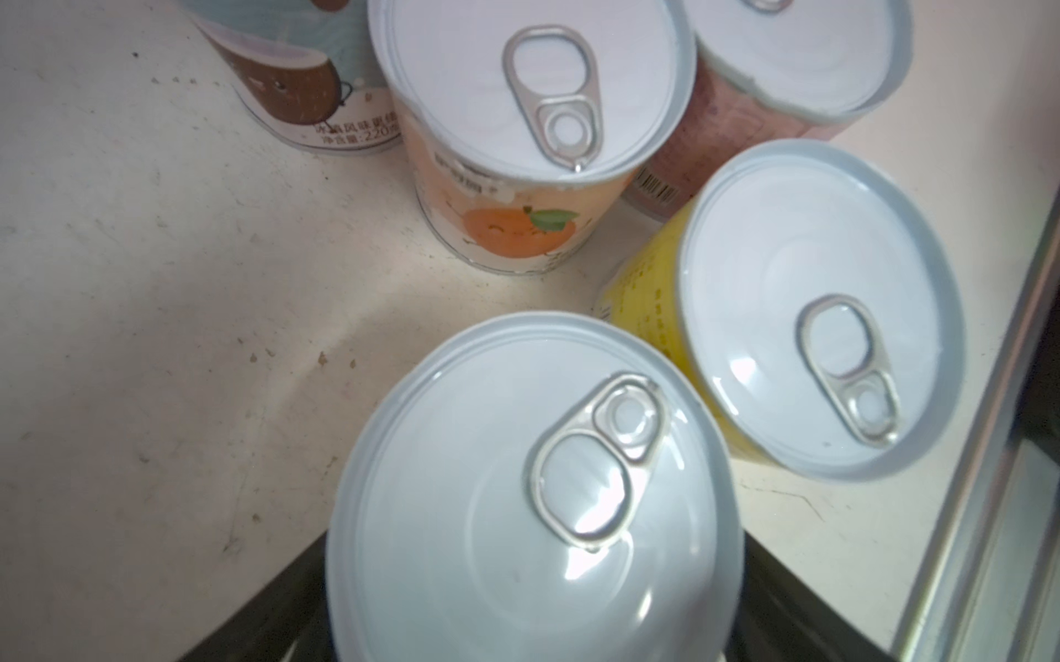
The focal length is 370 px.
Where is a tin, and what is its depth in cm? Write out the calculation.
Position in the image: (789, 288)
Endpoints: (695, 198), (933, 443)
Span in the image = √((933 - 695)² + (443 - 198)²) = 342 px
Real span ≈ 7.4 cm
Distance from the camera = focal length × real span / span in the image = 370 × 7.4 / 342 = 8.0 cm
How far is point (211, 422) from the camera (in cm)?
11.3
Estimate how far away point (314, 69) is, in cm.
10.2
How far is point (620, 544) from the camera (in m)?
0.069
